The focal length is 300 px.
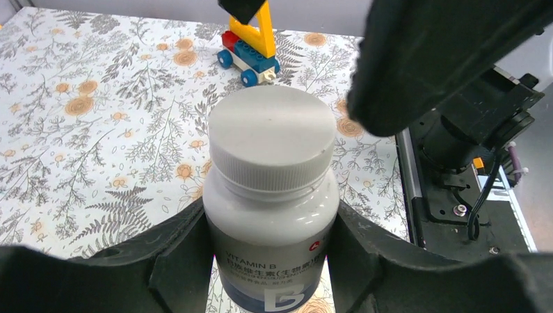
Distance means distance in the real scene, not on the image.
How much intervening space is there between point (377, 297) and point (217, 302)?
0.879 ft

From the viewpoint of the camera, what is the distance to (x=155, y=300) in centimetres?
6.8

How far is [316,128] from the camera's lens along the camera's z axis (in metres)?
0.088

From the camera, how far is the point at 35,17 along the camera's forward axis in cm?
57.6

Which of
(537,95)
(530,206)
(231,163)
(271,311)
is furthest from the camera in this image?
(530,206)

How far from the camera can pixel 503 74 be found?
0.908 feet

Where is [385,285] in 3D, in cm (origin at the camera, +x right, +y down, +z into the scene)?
(2.4, 2.8, 6.4)

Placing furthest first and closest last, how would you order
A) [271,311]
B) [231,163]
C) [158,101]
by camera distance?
[158,101]
[271,311]
[231,163]

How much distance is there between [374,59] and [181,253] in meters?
0.074

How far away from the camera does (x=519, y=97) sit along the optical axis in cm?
26.8

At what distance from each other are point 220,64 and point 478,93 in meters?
0.379

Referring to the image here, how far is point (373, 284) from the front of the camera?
0.071 metres

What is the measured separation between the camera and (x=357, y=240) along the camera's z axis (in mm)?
87

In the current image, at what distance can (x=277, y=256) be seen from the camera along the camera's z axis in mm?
98

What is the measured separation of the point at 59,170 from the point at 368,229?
0.420m

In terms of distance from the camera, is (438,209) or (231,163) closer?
(231,163)

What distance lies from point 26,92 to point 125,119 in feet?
0.576

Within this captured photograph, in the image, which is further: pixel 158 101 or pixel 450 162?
pixel 158 101

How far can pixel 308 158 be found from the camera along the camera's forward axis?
0.262ft

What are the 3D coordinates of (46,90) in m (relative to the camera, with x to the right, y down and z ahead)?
(-0.360, -0.103, 0.462)

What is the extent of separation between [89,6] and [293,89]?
70.3 centimetres

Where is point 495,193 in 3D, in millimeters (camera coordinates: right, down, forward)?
(279, 47, 378)

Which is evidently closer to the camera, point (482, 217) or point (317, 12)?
point (482, 217)
